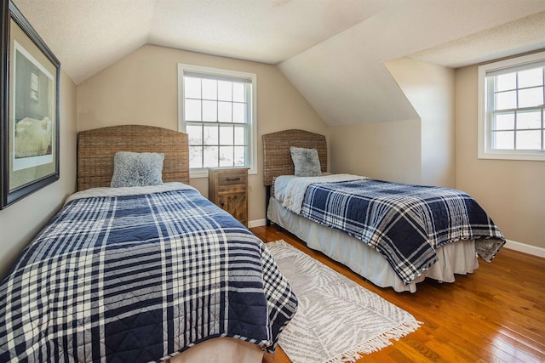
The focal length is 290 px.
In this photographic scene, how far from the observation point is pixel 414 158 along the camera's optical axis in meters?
3.45

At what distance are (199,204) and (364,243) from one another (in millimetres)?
1438

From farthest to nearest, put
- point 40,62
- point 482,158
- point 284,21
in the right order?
1. point 482,158
2. point 284,21
3. point 40,62

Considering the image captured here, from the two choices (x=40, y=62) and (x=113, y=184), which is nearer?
(x=40, y=62)

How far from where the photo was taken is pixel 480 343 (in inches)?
65.1

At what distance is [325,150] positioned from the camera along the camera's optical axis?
4.58 metres

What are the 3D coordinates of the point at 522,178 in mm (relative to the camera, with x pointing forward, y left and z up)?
(3125, -2727, 37)

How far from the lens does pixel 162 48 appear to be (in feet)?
11.2

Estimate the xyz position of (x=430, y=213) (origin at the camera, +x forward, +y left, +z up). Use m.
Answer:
(2.26, -1.24, -0.25)

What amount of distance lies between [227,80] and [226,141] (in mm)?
816

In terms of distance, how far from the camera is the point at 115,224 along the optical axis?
1.51 metres

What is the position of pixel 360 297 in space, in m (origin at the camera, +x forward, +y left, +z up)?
(2.18, -0.67, -0.88)

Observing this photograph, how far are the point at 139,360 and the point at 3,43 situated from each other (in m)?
1.30

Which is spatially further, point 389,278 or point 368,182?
point 368,182

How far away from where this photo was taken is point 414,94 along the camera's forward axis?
3309 millimetres

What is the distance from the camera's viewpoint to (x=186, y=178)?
3479mm

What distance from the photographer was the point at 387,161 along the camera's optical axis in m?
3.80

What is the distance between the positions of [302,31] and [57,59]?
218 cm

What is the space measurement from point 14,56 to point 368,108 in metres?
3.52

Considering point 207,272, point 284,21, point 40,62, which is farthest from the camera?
point 284,21

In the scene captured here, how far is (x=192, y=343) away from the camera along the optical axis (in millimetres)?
1195

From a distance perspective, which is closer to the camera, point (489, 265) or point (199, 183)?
point (489, 265)

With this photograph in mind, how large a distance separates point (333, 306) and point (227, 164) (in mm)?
2461
